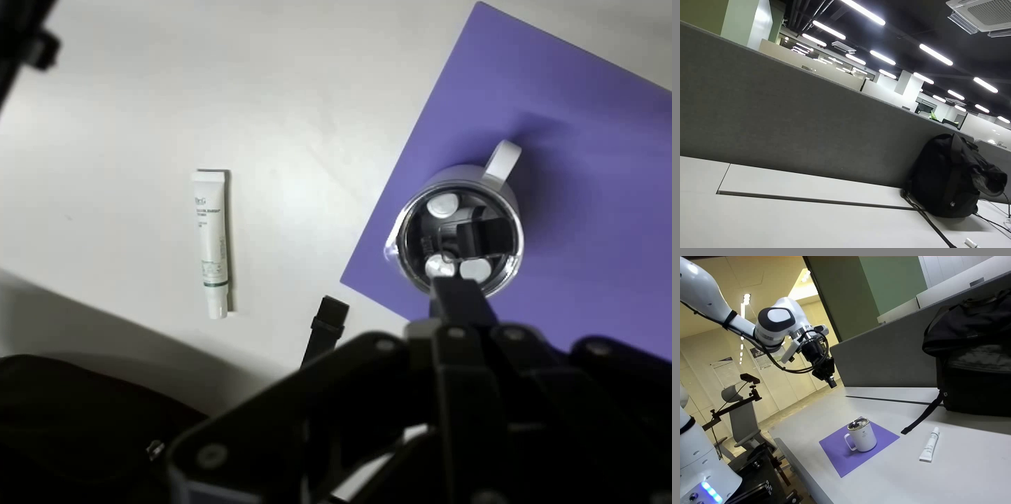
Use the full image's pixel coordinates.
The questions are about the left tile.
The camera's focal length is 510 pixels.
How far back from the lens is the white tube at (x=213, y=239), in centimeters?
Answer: 49.2 cm
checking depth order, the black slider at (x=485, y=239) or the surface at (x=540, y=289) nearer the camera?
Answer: The black slider at (x=485, y=239)
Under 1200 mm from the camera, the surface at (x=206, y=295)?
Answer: Yes
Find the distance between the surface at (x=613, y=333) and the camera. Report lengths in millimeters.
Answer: 420 mm
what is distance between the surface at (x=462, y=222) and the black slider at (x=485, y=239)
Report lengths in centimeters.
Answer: 1.9 cm
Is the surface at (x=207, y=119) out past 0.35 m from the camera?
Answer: Yes
